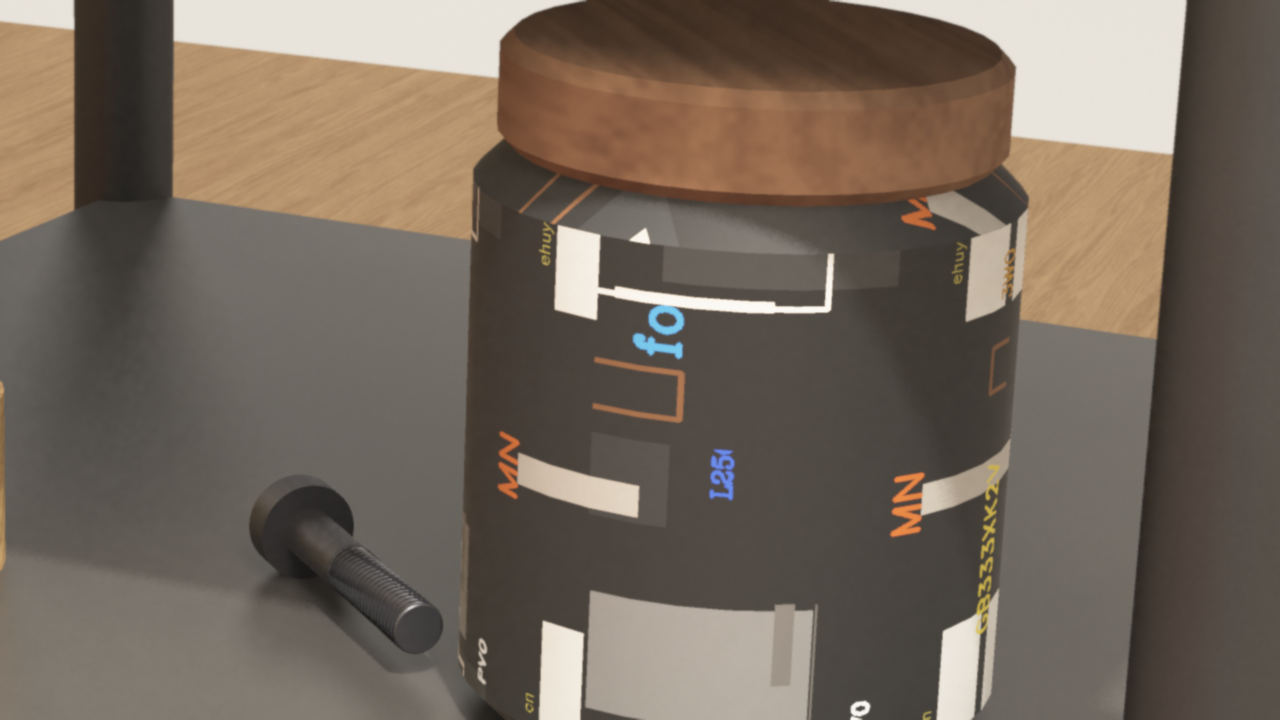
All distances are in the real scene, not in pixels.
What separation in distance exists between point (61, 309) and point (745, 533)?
26.2 cm

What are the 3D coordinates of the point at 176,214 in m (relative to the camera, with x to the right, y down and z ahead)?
(-0.100, -0.031, 0.763)

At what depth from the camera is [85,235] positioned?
743mm

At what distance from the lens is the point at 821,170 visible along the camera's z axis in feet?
1.480

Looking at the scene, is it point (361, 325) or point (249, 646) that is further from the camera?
point (361, 325)

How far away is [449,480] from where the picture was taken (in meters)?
0.599

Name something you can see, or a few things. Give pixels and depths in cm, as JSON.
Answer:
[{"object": "bolt", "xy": [326, 549], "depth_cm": 53.3}]

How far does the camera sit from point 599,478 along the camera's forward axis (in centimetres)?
46.4

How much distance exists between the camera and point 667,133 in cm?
45.1

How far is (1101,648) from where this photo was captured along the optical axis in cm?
53.6

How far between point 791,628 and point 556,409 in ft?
0.138

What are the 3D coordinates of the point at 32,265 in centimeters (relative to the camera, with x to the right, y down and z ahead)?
(-12.3, -1.9, 71.8)

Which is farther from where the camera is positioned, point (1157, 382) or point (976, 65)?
point (976, 65)

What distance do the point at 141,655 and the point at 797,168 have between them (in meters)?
0.132

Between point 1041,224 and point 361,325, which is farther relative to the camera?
point 1041,224

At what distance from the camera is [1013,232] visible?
0.472m

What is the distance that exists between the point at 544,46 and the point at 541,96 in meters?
0.010

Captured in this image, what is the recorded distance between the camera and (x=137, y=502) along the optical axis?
0.581m
